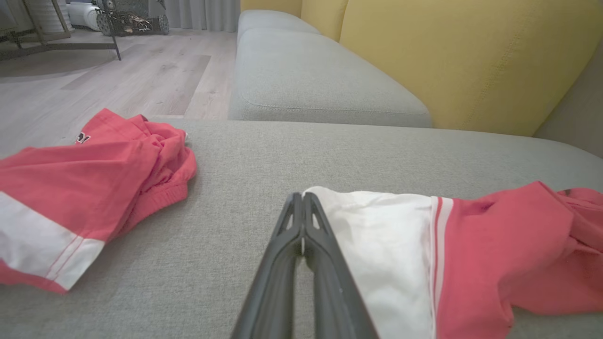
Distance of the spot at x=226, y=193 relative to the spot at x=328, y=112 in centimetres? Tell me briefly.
I'd say 39.7 centimetres.
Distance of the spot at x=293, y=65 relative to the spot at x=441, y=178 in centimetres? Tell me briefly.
I'd say 56.6 centimetres.
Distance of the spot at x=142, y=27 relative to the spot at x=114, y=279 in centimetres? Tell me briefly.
I'd say 320.5 centimetres.
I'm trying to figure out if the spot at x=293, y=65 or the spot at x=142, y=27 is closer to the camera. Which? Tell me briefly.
I'd say the spot at x=293, y=65.
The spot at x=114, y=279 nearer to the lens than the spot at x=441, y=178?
yes
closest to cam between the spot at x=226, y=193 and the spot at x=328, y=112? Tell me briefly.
Closer: the spot at x=226, y=193
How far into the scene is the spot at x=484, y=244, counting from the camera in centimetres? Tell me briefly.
Estimated at 15.7 centimetres.
